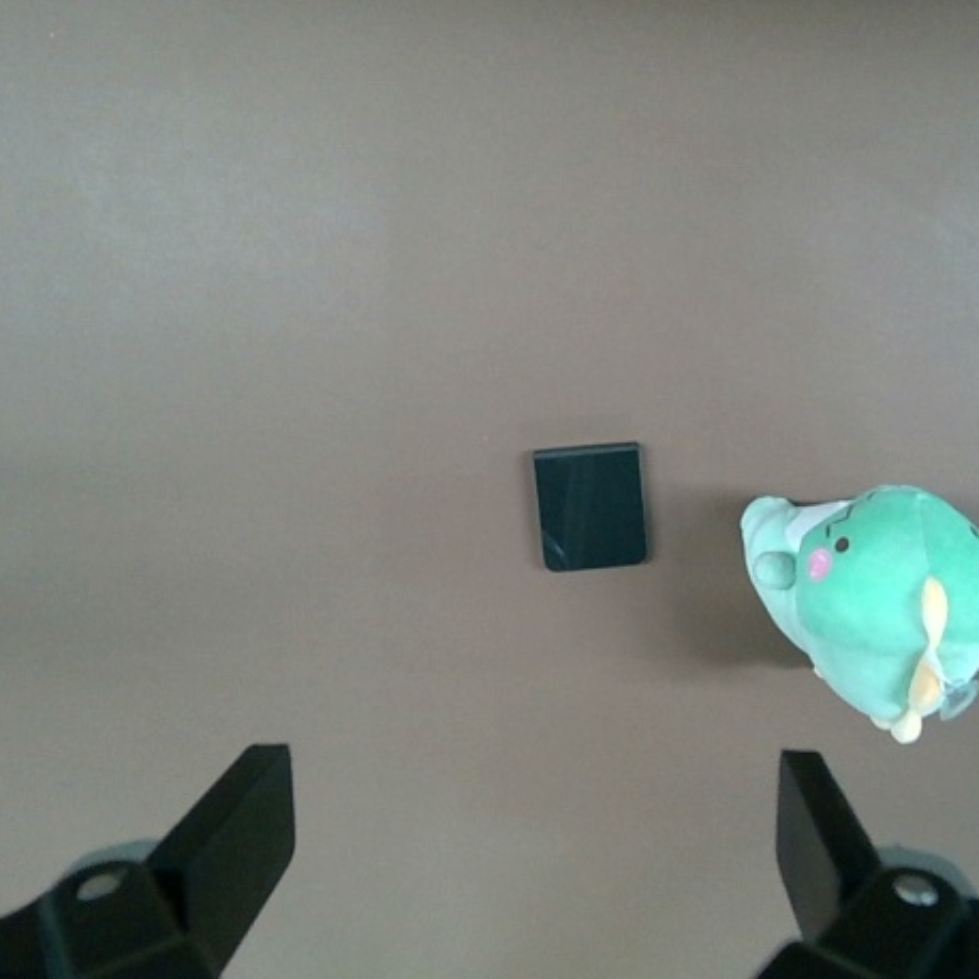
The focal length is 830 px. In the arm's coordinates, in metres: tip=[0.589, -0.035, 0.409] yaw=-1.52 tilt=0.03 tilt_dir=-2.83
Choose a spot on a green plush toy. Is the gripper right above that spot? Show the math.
Green plush toy: at (879, 584)
Going straight down, the gripper lands at: (570, 469)
Gap right in the image ~ 0.155 m
Gap up in the image ~ -0.035 m
Image right, in the arm's axes = (cos(yaw), sin(yaw)) = (cos(-1.52), sin(-1.52)) = (0.051, -0.999)
Image up, in the arm's axes = (-sin(yaw), cos(yaw)) = (0.999, 0.051)
Move = gap right * image right + gap up * image up = 0.155 * (0.051, -0.999) + (-0.035) * (0.999, 0.051) = (-0.027, -0.157) m
Target = tip + move = (0.589, -0.035) + (-0.027, -0.157) = (0.562, -0.192) m
Length of the move = sqrt((-0.027)**2 + (-0.157)**2) = 0.159 m
Lined up (within 0.02 m)? 0.159 >= 0.02, so no
